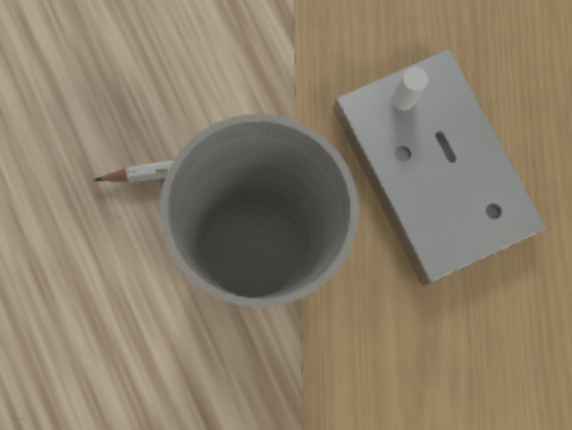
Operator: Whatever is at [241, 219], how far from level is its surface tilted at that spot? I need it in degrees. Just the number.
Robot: 0
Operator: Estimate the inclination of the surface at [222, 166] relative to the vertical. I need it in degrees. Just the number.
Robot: 8
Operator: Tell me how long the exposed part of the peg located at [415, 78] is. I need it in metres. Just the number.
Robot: 0.022
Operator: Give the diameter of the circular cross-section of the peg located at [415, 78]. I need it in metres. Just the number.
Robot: 0.011
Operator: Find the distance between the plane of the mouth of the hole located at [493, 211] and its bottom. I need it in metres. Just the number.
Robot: 0.005
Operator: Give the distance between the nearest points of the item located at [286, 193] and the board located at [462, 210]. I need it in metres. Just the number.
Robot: 0.038
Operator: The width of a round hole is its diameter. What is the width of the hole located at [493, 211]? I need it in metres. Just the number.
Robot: 0.007
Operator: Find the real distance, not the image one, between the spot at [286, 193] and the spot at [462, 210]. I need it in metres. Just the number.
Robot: 0.082
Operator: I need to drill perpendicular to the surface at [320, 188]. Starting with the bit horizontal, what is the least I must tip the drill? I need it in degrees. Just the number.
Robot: 8
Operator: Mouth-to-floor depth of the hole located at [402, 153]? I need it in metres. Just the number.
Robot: 0.004
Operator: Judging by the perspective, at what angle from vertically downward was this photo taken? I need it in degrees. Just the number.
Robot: 15
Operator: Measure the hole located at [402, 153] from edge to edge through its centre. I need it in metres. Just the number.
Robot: 0.008
